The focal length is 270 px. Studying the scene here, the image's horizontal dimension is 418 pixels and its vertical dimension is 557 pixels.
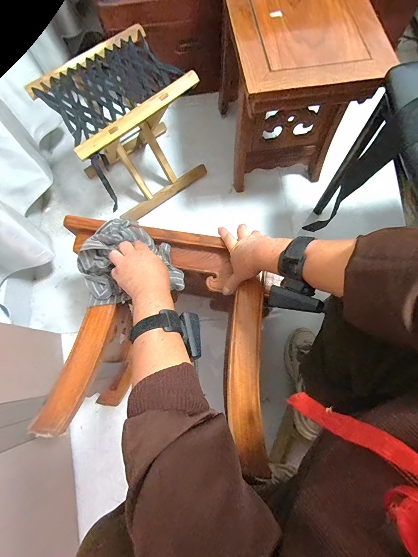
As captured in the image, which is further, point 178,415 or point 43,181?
point 43,181

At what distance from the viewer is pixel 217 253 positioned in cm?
51.1

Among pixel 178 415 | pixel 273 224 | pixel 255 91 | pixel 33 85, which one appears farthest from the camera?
pixel 273 224

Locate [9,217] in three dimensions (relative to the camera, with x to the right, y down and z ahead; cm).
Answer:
(-39.9, -12.2, 53.6)

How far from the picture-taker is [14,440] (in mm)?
550

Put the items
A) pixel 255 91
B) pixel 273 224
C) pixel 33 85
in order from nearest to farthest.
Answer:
pixel 255 91 < pixel 33 85 < pixel 273 224

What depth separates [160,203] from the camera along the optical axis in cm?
85.5

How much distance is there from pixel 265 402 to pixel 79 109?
83.6 cm

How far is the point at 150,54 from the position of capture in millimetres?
638

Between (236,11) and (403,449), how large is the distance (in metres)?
0.785

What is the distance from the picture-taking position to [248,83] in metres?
0.503

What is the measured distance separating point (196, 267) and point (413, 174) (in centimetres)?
37.8

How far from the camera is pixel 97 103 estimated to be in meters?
0.603

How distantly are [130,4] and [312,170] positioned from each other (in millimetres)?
707

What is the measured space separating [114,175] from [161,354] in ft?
2.688

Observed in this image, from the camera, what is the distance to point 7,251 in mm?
612

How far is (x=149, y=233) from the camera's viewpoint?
0.506 metres

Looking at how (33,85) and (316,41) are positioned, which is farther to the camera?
(33,85)

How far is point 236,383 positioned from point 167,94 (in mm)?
617

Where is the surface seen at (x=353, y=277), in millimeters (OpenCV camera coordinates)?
(149, -1, 276)

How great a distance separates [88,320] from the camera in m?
0.477

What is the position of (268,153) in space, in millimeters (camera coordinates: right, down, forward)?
(175, -367, 788)

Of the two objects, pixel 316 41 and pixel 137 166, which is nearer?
pixel 316 41
